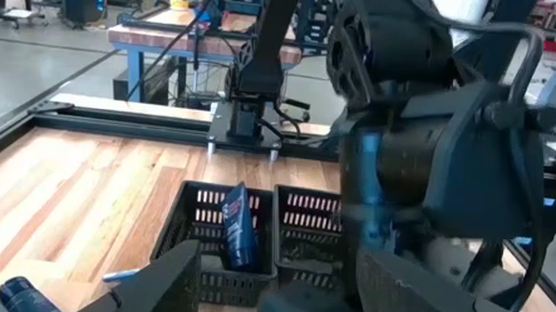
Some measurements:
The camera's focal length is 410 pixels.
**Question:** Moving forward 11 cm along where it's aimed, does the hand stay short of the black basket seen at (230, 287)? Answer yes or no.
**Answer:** yes

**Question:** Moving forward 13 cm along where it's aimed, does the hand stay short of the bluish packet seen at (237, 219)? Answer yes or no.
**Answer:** yes

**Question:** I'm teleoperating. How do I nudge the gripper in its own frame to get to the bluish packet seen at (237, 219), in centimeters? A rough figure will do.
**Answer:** In the tool frame, the offset from the fingertips to the bluish packet seen at (237, 219) is 2 cm left, 12 cm down and 31 cm forward.

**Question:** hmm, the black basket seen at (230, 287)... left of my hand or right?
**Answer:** Left.

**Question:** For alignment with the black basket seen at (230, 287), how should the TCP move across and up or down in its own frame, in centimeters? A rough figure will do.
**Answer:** The alignment correction needed for the black basket seen at (230, 287) in the tool frame is 2 cm left and 14 cm down.

